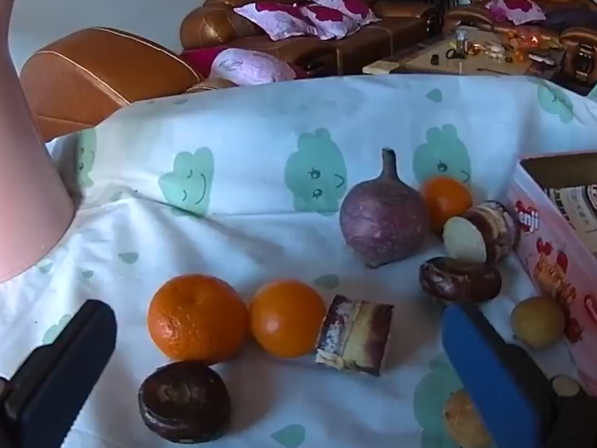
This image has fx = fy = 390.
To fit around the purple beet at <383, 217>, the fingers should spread 4.8 cm.
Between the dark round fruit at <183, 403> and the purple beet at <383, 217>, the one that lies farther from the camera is the purple beet.
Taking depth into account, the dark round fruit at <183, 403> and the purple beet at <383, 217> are 13.3 cm apart.
